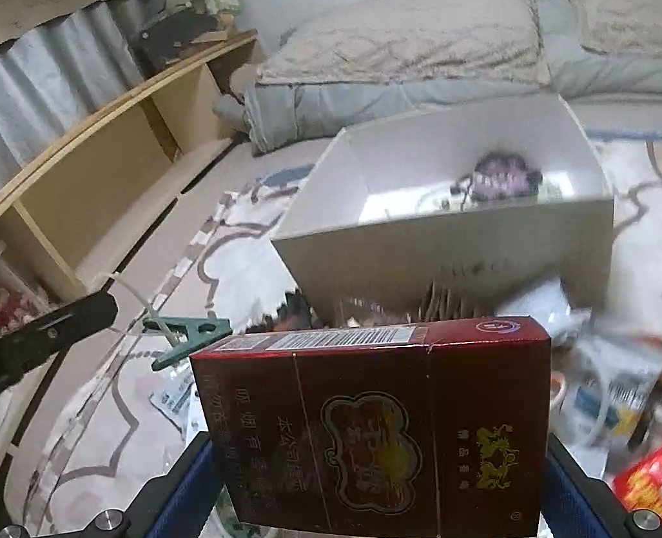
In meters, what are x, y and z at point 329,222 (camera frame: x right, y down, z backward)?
(-0.003, -0.057, -0.489)

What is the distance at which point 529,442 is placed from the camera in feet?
0.248

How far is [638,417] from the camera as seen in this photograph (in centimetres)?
17.6

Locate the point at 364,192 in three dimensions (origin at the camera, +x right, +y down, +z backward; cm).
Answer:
(4.9, -11.6, -59.3)

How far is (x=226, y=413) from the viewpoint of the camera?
9.8 cm

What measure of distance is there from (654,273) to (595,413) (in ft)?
0.653

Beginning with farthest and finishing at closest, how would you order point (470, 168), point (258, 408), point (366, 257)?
point (470, 168) > point (366, 257) > point (258, 408)

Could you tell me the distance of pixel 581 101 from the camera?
0.693 meters

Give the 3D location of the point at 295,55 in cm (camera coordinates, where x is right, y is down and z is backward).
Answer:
(-10.2, -54.4, -90.6)

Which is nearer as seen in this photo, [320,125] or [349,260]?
[349,260]

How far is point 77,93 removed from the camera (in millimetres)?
935

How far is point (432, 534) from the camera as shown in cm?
8.3

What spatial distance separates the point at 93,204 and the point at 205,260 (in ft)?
1.986

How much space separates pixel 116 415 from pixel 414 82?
2.752 ft

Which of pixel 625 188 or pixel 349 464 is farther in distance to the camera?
pixel 625 188

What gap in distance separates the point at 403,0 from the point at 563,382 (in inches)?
43.06

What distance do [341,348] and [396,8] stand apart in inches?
43.86

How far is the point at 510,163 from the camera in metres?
0.492

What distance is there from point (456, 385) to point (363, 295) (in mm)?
307

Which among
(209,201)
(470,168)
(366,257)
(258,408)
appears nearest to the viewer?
(258,408)

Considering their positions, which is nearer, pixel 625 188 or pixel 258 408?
pixel 258 408

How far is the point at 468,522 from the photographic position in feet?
0.264

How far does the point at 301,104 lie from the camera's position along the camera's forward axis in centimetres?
89.6
